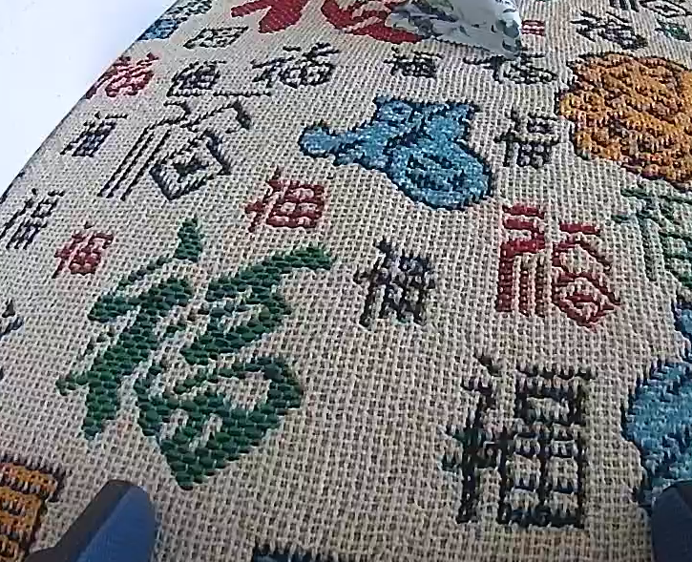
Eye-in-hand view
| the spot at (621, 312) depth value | 133 millimetres. |
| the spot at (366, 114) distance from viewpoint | 189 millimetres. |
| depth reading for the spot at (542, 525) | 103 millimetres. |
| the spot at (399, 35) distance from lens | 225 millimetres. |
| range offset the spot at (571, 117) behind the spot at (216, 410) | 59 millimetres. |
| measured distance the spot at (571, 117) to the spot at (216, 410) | 146 millimetres. |
